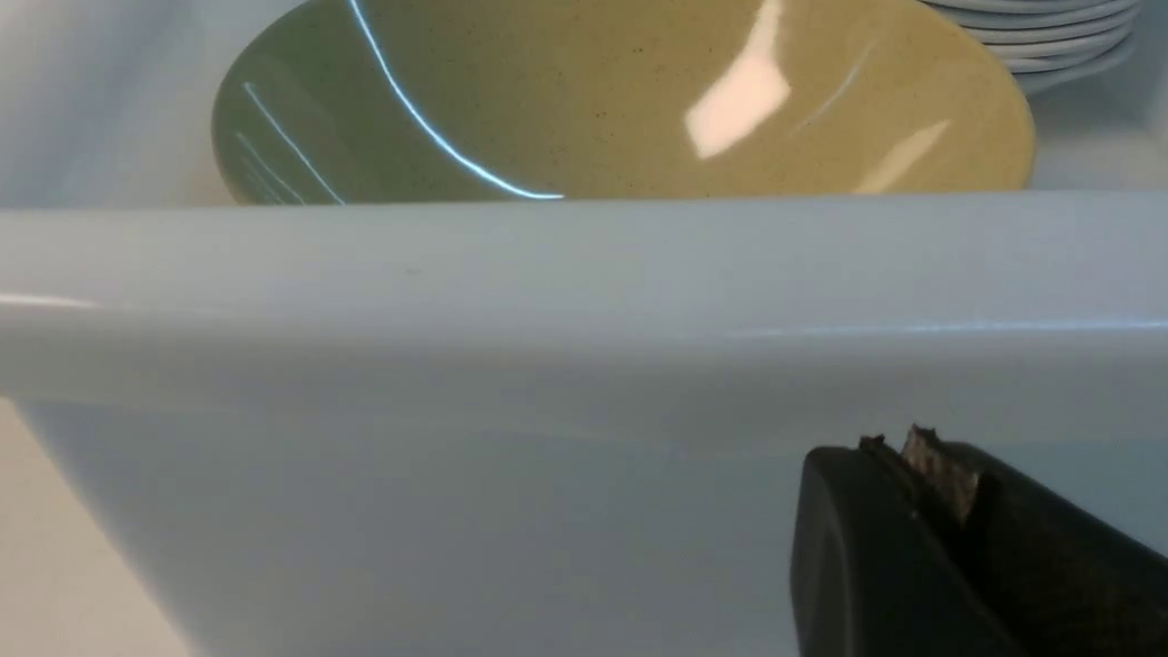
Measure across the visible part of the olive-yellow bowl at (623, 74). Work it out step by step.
Real size ~ 22.3 cm
Opposite edges: (227, 74), (998, 62)
Size in the image = sqrt((998 - 227)**2 + (74 - 62)**2) = 771 px
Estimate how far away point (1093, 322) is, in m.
0.125
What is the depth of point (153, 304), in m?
0.133
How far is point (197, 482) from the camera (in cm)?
18.5
